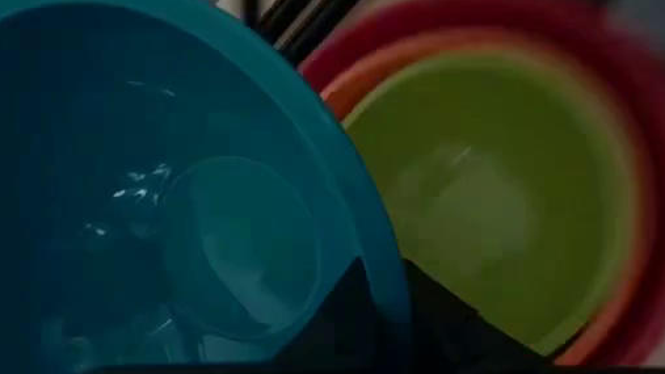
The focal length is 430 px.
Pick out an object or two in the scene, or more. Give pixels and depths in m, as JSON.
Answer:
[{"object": "green bowl", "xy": [500, 215], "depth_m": 0.267}, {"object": "blue bowl", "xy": [133, 228], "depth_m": 0.151}]

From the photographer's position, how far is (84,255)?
0.492ft

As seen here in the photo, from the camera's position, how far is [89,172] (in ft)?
0.47

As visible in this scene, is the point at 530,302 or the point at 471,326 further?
the point at 530,302

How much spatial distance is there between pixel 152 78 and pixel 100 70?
1.4cm

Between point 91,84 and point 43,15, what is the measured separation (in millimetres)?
25

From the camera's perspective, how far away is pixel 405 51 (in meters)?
0.28

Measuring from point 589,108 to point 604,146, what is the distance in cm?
2.2

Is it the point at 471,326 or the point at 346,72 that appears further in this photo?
the point at 346,72

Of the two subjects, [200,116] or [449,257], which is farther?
[449,257]

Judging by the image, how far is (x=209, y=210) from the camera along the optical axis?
0.14 meters

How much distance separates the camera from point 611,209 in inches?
8.33

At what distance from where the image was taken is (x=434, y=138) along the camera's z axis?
0.28m

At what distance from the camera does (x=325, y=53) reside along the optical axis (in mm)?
310

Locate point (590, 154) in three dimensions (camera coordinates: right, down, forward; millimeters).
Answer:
(141, -18, 222)

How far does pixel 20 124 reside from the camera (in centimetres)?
13.2

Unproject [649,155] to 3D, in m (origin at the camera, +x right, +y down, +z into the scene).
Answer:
(0.161, -0.016, 0.205)

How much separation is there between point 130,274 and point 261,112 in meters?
0.08
